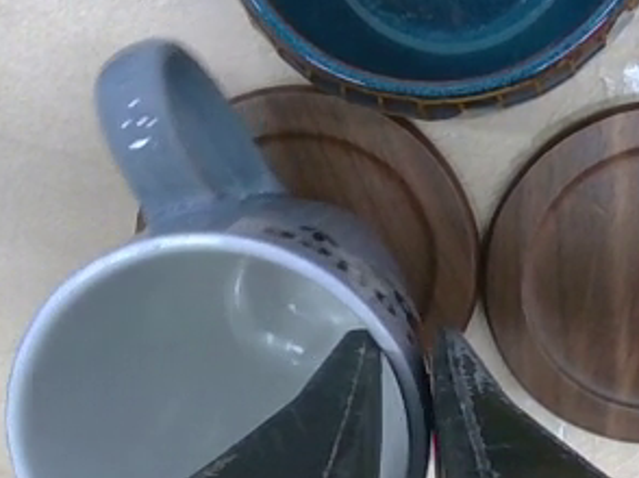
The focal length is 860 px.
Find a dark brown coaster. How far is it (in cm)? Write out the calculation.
Pixel: (387, 203)
Edge pixels: (286, 85), (475, 292)
Apparent size = sqrt((475 - 286)^2 + (292 - 85)^2) = 280 px
Real size: about 7.0 cm
Distance from the camera = focal length * real size / apparent size = 860 * 7.0 / 280 = 21.5 cm
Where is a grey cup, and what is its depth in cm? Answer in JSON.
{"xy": [192, 390], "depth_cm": 17.9}
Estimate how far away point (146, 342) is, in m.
0.167
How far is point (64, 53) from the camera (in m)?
0.218
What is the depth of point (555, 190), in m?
0.211
